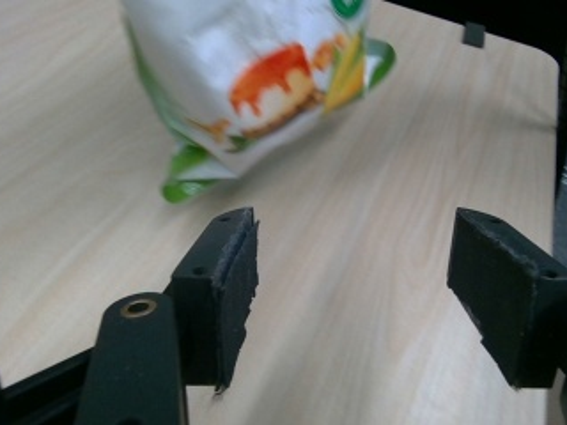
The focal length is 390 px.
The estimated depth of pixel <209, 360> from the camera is 7.5cm.
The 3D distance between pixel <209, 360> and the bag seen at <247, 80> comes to 11.6cm.
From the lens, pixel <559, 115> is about 28.6cm away.
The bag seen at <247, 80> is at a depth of 15.7cm.
